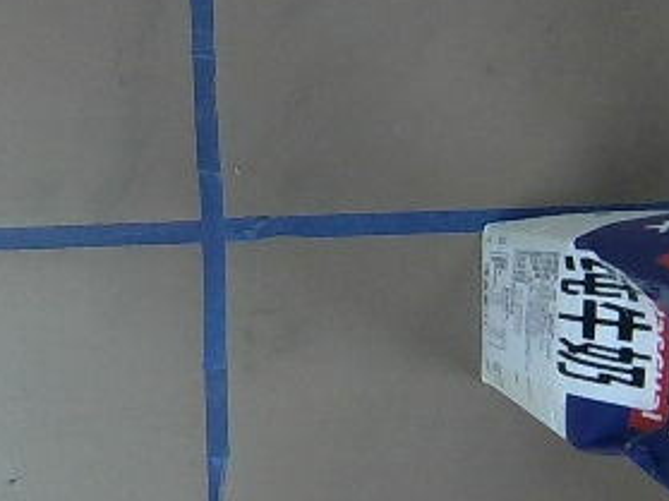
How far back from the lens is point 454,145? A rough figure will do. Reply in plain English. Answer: The camera is separated from point 454,145 by 50 cm.
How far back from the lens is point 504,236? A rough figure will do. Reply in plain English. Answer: The camera is separated from point 504,236 by 48 cm.
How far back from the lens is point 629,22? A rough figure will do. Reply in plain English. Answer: The camera is separated from point 629,22 by 51 cm.
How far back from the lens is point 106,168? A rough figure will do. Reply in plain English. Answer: The camera is separated from point 106,168 by 48 cm.
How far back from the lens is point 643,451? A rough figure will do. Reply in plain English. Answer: The camera is separated from point 643,451 by 36 cm.
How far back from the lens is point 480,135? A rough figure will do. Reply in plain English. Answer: The camera is separated from point 480,135 by 50 cm.
